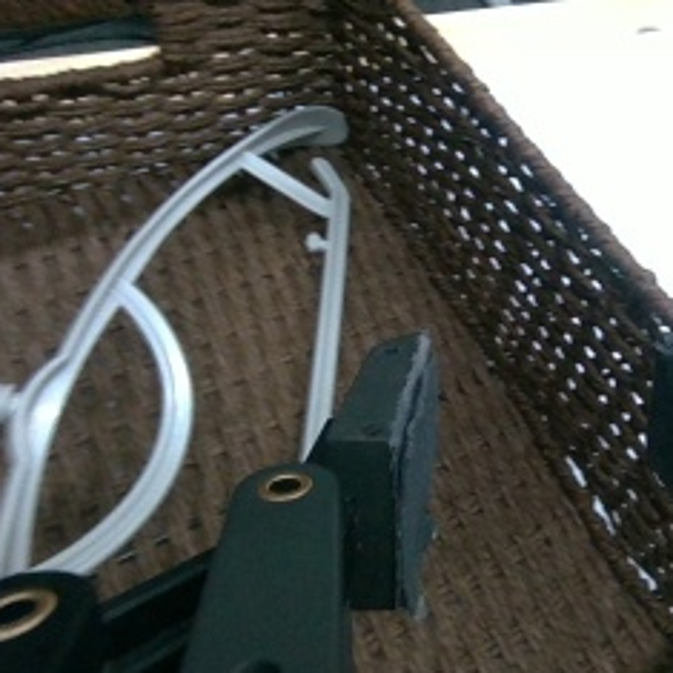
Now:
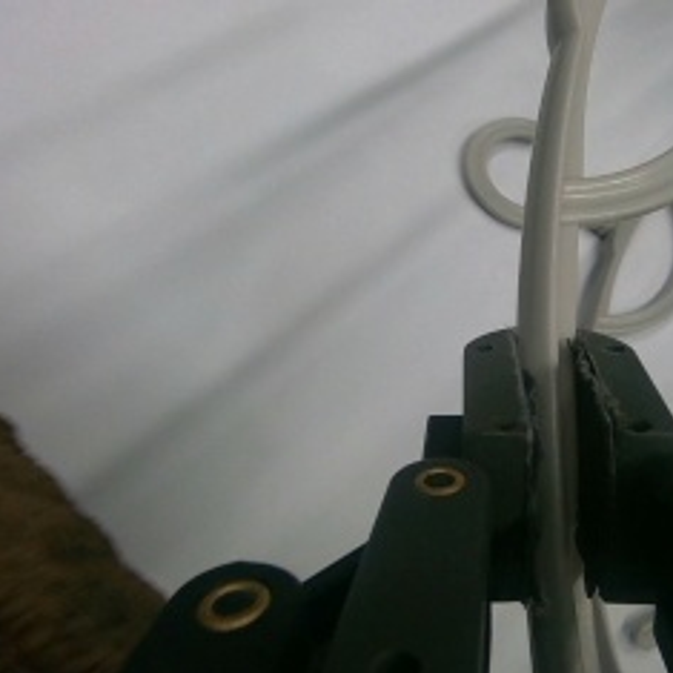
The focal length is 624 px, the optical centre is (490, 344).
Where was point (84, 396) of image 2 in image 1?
hidden
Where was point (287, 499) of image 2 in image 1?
hidden
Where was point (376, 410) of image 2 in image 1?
out of view
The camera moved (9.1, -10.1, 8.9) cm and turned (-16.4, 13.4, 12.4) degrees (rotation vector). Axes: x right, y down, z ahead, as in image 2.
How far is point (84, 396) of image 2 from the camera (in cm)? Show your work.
In image 1: hidden, so can't triangulate
Depth ≈ 22.3 cm
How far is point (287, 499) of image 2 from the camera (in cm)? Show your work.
In image 1: hidden, so can't triangulate
Depth ≈ 23.1 cm
